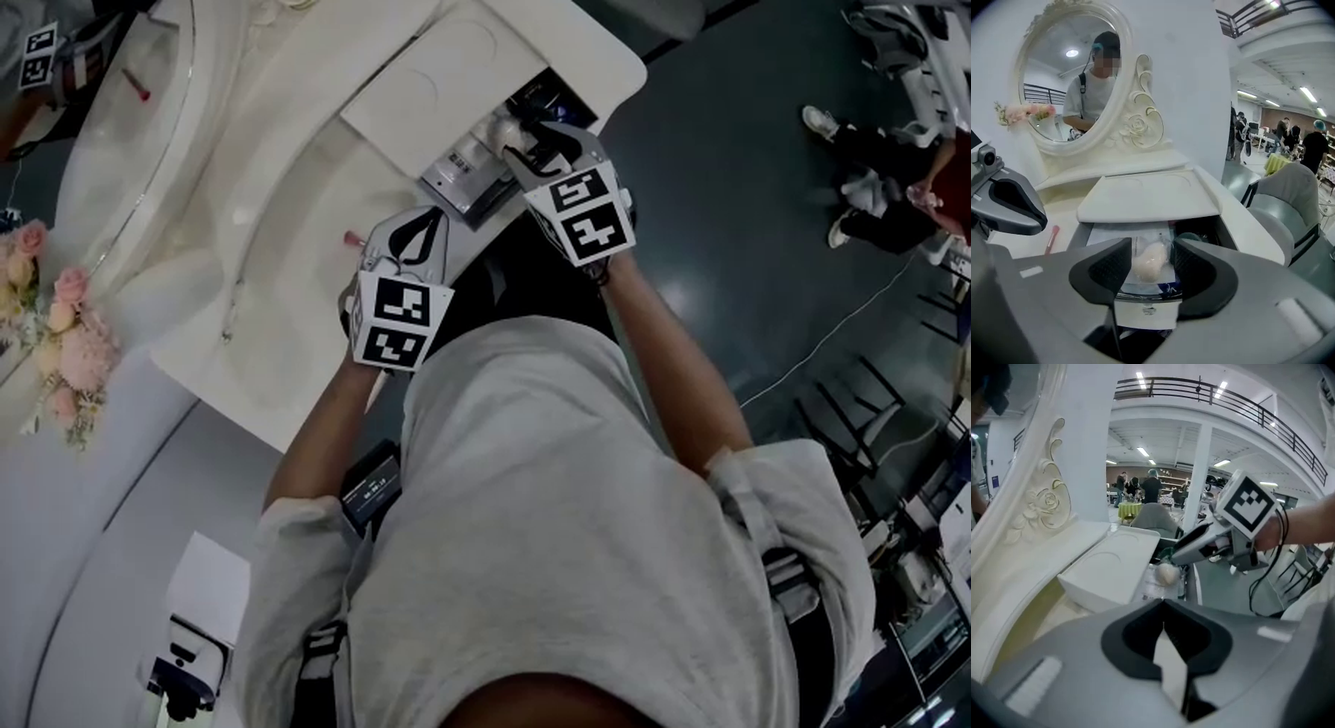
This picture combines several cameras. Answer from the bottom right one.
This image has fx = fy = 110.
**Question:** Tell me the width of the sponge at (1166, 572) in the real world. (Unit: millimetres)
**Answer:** Roughly 59 millimetres

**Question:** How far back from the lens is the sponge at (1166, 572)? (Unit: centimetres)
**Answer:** Roughly 25.1 centimetres

